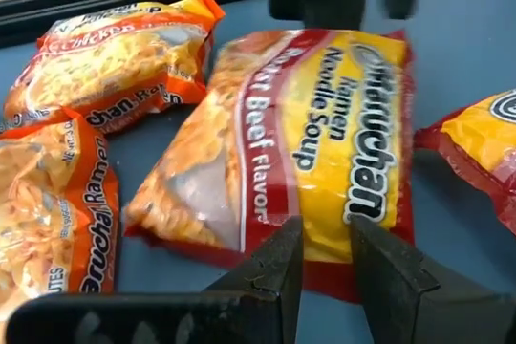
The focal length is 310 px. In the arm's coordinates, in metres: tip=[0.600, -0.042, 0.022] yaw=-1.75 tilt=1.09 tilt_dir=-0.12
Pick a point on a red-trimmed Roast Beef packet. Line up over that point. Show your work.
Red-trimmed Roast Beef packet: pixel (307, 143)
Going straight down, the gripper lands at: (328, 228)
Gap right in the picture ≈ -0.005 m
Gap up in the picture ≈ 0.024 m
Picture right, in the arm's axes = (cos(yaw), sin(yaw)) = (cos(-1.75), sin(-1.75)) = (-0.178, -0.984)
Picture up, in the arm's axes = (-sin(yaw), cos(yaw)) = (0.984, -0.178)
Move = gap right × picture right + gap up × picture up = -0.005 × (-0.178, -0.984) + 0.024 × (0.984, -0.178) = (0.025, 0.001) m
Target = tip + move = (0.600, -0.042) + (0.025, 0.001) = (0.625, -0.041) m
Distance to move = √(0.025² + 0.001²) = 0.025 m
Lined up already (within 0.02 m)? 0.025 ≥ 0.02, so no
